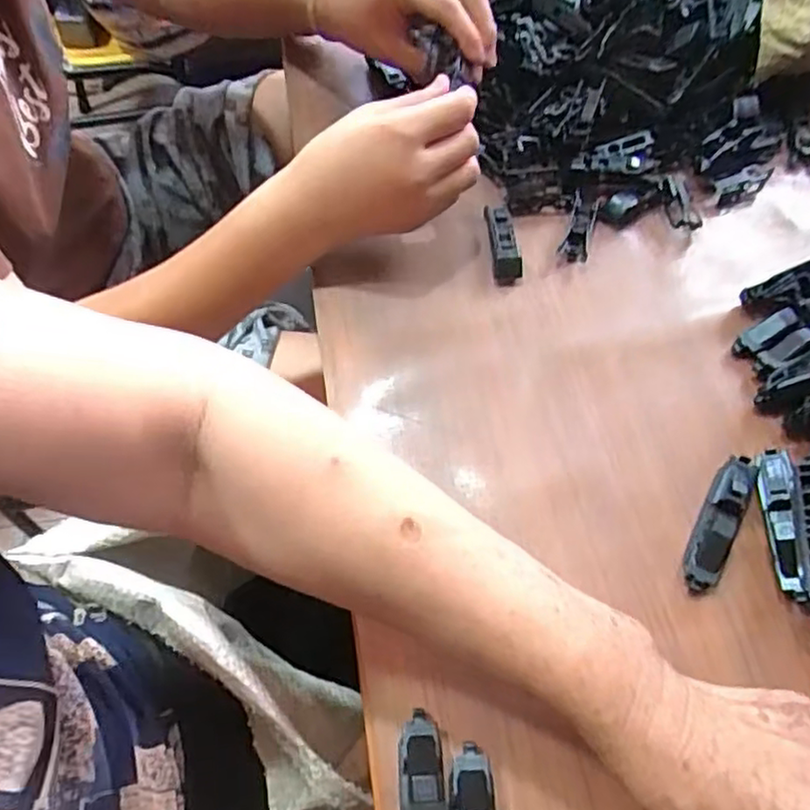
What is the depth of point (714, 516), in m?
0.345
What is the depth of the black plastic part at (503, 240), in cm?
45.5
